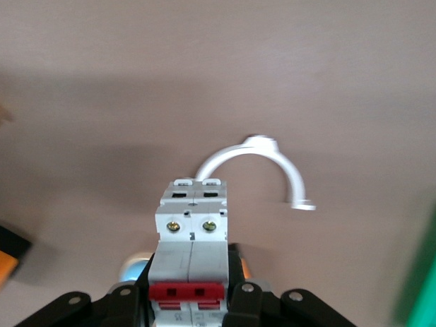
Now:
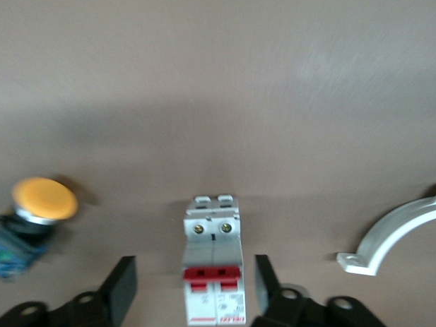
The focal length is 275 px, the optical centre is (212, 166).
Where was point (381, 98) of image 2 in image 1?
[213, 69]
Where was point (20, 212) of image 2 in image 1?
out of view
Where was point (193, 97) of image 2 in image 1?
[84, 50]
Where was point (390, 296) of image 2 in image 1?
hidden
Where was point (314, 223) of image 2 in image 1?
[167, 153]
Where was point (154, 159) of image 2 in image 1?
[55, 91]
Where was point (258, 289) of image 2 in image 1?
on the gripper
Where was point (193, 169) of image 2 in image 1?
[83, 102]
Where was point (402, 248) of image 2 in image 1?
[227, 178]
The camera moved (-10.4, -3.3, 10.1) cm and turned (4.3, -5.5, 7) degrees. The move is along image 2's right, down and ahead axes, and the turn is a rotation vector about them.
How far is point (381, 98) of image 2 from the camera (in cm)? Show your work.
Same point in image 1: (213, 69)
Lens distortion: small
Without the rotation = (213, 69) rotated by (-4.3, 5.5, -7) degrees = (229, 90)
Shift in x = 229 - 381 = -152 px
Pixels from centre = 229 - 212 = 17 px
Depth = (focal length * move right - pixels from centre * move ahead) / shift = (275 * (-10.4) - 17 * 10.1) / (-152) = (-2860 - 171.7) / (-152) = -3031.7 / (-152) = 19.9 cm
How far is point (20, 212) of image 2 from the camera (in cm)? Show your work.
Same point in image 1: out of view, so can't triangulate
Depth: about 20.2 cm
